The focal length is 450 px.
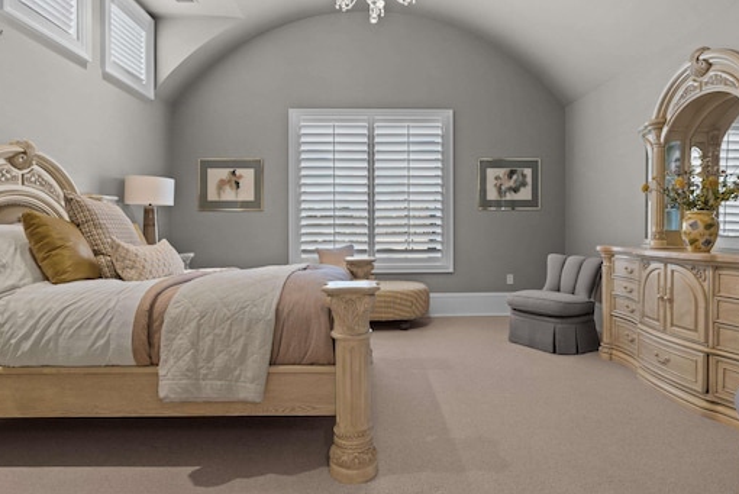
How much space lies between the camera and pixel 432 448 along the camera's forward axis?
2.19 m

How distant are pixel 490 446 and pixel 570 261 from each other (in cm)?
261

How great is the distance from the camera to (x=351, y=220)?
522 cm

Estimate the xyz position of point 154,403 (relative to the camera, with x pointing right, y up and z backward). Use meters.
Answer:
(-0.94, -0.68, -2.02)

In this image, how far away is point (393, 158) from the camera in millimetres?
5174

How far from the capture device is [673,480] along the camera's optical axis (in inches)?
75.7

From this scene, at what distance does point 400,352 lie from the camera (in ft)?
12.7

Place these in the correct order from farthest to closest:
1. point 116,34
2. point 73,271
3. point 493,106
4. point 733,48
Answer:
1. point 493,106
2. point 116,34
3. point 733,48
4. point 73,271

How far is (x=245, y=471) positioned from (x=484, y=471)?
104 centimetres

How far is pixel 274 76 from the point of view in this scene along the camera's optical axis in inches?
201

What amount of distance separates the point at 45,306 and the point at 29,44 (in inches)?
81.3

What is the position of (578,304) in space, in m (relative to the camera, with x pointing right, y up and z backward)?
(1.75, -0.48, -3.77)

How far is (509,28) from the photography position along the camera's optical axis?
4655mm

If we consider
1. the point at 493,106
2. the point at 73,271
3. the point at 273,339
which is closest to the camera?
the point at 273,339

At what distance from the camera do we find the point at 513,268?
209 inches

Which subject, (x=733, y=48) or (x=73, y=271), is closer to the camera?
(x=73, y=271)

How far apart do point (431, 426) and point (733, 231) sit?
2.35 meters

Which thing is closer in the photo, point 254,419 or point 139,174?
point 254,419

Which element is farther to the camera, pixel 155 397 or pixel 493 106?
pixel 493 106

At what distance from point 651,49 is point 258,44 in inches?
156

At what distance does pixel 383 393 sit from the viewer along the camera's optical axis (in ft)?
9.58

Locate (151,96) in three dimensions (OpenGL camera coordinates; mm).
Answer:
(-2211, 1535, -4550)

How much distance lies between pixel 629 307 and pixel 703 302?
0.81m
